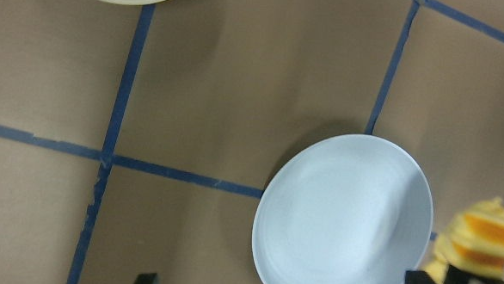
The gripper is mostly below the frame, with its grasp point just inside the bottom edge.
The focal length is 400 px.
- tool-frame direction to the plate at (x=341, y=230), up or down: down
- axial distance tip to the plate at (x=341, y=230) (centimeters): 26.5
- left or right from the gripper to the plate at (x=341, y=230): right
